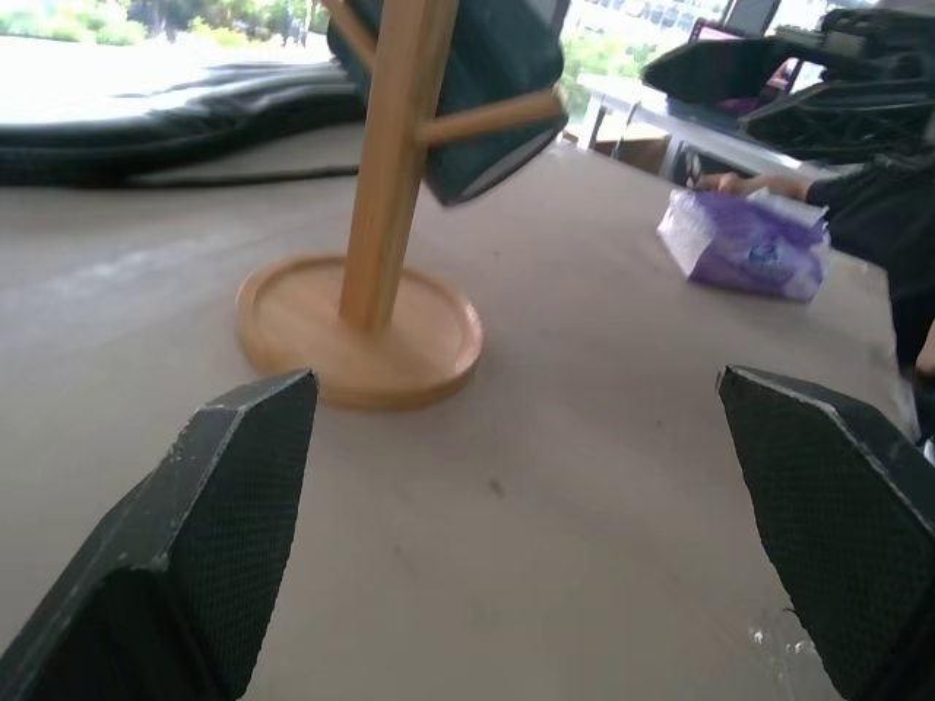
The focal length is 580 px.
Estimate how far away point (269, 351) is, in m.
0.249
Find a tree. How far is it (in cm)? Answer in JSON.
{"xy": [358, 329], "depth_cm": 28.0}
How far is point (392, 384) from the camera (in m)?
0.251
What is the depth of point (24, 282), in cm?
25.8
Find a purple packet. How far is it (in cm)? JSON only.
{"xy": [747, 247], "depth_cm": 45.5}
